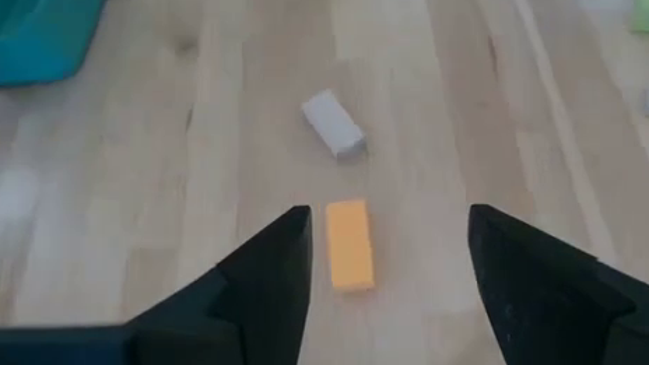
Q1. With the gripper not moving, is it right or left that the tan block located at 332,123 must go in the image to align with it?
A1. Right

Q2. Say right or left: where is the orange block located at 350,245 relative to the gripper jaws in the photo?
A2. Left

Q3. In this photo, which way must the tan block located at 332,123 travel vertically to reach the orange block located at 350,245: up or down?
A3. Down

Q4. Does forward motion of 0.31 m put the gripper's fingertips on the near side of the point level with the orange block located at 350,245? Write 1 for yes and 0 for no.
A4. 0

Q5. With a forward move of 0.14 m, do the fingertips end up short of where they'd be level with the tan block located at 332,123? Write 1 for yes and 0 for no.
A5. 1

